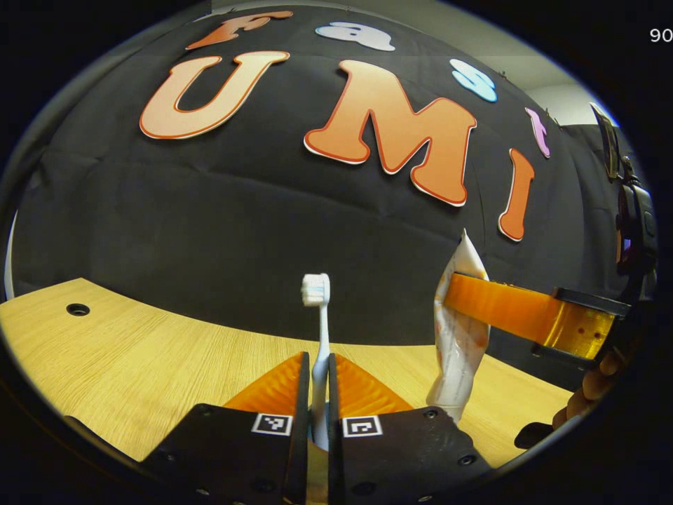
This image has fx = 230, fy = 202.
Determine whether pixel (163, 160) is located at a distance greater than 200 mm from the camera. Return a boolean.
True

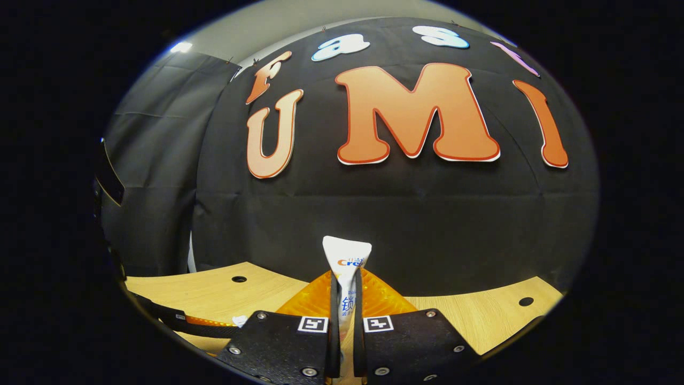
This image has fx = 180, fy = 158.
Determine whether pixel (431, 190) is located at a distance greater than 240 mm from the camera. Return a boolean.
True

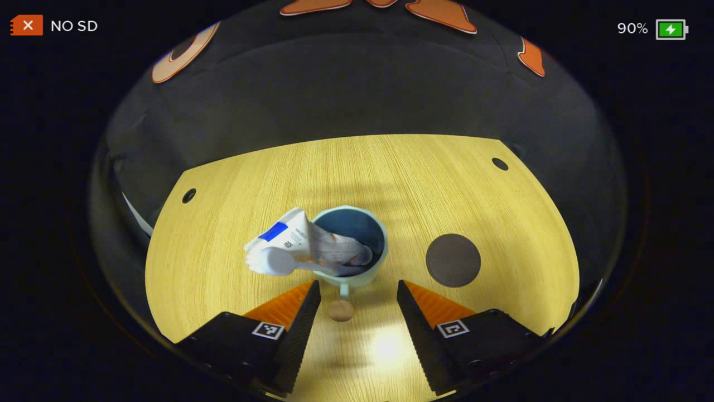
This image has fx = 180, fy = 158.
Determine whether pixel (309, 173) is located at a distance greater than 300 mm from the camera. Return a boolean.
True

